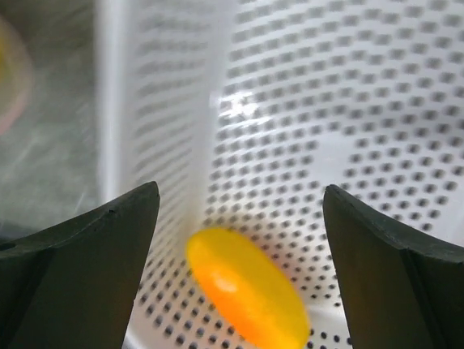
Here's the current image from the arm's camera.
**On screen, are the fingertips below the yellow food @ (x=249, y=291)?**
No.

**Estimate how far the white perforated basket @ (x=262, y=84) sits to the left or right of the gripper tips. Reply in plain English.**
The TCP must translate sideways to align with the white perforated basket @ (x=262, y=84), by 0.013 m right.

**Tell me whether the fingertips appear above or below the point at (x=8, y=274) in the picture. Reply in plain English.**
In the picture, the fingertips are above the point at (x=8, y=274).

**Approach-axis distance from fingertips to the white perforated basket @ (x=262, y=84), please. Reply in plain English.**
Looking down the gripper's axis, the fingertips are behind the white perforated basket @ (x=262, y=84) by 0.092 m.

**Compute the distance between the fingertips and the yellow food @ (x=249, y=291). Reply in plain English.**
The gap from the gripper tips to the yellow food @ (x=249, y=291) is around 0.115 m.

